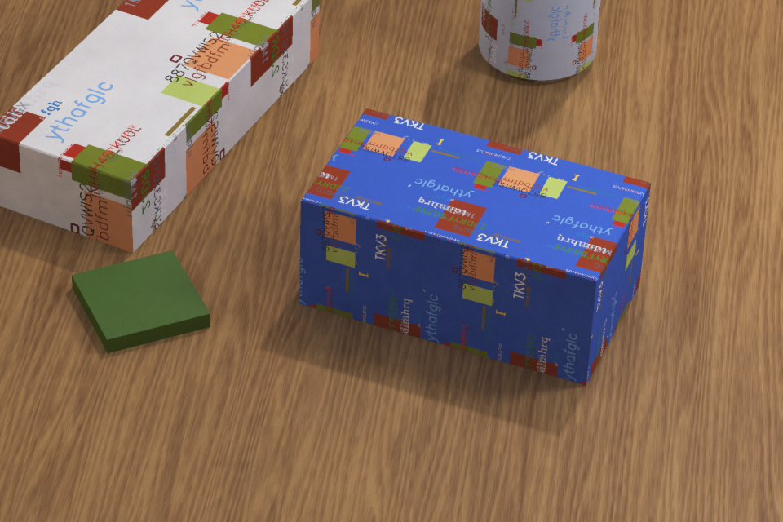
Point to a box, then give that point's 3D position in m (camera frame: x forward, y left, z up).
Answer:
(473, 245), at (1.364, -0.040, 0.008)

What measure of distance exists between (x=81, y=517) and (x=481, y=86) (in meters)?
0.410

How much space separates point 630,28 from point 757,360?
0.301 metres

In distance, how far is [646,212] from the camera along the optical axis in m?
1.418

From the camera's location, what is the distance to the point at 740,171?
5.028 feet

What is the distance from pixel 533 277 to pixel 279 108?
26.3 cm

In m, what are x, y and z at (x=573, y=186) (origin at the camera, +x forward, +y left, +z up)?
(1.404, -0.093, 0.038)

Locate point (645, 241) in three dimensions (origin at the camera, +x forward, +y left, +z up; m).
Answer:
(1.482, -0.136, 0.011)

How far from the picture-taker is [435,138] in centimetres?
143.2

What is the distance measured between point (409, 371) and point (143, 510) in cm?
16.4

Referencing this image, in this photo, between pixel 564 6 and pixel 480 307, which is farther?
pixel 564 6

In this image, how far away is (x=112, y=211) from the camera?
1.449 meters

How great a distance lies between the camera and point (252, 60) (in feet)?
4.996

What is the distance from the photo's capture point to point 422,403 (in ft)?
4.513

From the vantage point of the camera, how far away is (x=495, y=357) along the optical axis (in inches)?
55.16

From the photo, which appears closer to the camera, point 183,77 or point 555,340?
point 555,340

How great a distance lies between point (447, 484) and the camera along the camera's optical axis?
133.1cm
